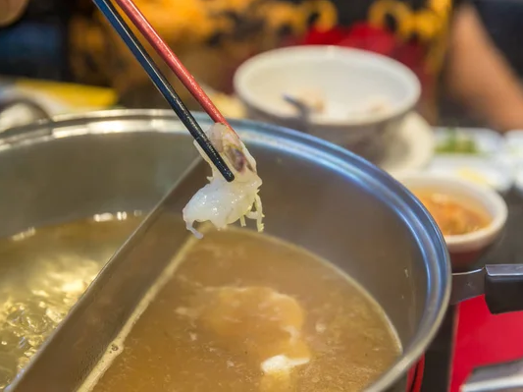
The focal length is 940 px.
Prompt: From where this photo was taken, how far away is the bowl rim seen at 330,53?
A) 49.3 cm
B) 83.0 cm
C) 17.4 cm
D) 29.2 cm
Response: B)

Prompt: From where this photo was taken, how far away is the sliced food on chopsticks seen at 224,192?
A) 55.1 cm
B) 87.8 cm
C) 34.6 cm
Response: A)

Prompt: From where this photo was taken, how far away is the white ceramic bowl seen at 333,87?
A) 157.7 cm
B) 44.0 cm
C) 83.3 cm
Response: C)

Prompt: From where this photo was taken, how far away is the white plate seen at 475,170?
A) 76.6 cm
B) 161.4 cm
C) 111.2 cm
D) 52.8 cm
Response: A)

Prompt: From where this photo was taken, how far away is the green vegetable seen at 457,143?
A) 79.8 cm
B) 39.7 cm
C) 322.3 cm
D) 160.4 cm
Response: A)

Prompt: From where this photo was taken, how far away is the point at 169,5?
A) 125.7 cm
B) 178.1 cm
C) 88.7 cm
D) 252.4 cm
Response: C)

